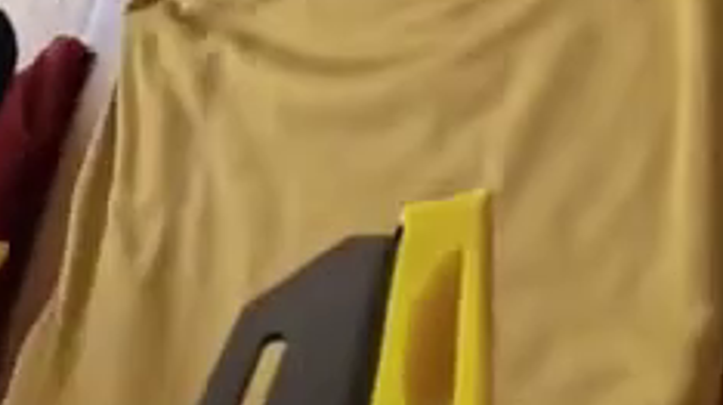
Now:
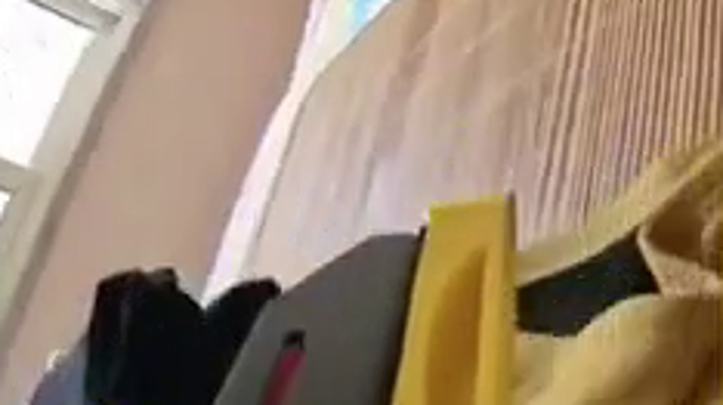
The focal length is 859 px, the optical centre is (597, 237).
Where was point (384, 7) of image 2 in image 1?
out of view
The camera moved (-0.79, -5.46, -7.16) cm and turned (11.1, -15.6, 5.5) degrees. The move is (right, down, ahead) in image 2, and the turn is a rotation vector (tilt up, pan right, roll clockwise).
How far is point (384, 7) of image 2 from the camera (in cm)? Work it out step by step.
Match in image 1: out of view, so can't triangulate
Depth ≈ 112.4 cm
